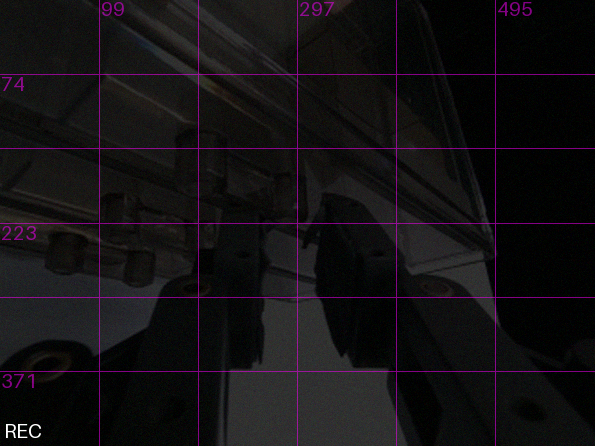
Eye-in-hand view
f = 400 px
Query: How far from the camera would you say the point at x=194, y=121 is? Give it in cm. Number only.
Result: 6.9
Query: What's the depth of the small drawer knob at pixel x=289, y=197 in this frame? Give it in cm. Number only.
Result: 9.1
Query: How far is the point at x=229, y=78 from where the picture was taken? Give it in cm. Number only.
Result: 6.3
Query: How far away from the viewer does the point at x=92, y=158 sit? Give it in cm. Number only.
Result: 7.3
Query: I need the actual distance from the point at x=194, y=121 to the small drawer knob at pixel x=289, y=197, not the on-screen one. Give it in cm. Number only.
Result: 3.0
